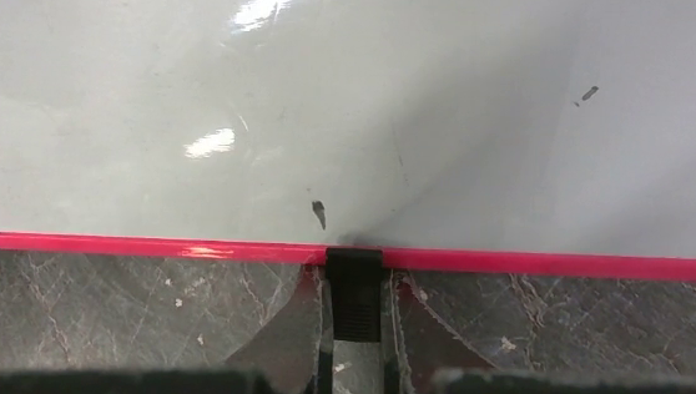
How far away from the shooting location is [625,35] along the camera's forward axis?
0.378 feet

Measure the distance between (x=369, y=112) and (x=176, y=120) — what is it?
0.162 ft

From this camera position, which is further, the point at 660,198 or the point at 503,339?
the point at 503,339

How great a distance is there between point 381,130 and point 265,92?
0.030m

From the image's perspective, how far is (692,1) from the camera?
0.365ft

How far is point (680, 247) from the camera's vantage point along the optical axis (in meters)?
0.124

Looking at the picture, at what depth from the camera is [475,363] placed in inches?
3.03

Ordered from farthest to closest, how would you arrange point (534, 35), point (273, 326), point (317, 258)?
point (317, 258) > point (534, 35) > point (273, 326)

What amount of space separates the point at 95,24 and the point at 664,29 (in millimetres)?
132

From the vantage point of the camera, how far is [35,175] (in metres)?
0.148

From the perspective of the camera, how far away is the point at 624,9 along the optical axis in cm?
11.4

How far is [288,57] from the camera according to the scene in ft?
0.425

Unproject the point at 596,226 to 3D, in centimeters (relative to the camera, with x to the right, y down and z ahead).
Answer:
(6.0, 0.7, 12.7)

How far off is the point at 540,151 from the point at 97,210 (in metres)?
0.115

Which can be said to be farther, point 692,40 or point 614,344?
point 614,344

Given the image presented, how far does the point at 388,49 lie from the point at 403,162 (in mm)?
27

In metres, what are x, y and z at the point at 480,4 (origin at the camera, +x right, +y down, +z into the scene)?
(0.029, -0.043, 0.119)

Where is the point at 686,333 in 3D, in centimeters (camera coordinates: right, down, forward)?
(8.7, 3.5, 13.3)

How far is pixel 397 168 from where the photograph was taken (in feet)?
0.433

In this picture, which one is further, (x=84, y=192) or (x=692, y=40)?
(x=84, y=192)

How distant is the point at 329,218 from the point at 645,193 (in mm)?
76

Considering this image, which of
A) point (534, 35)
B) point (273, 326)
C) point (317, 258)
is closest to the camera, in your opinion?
point (273, 326)

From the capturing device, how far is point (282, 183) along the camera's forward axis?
138 mm
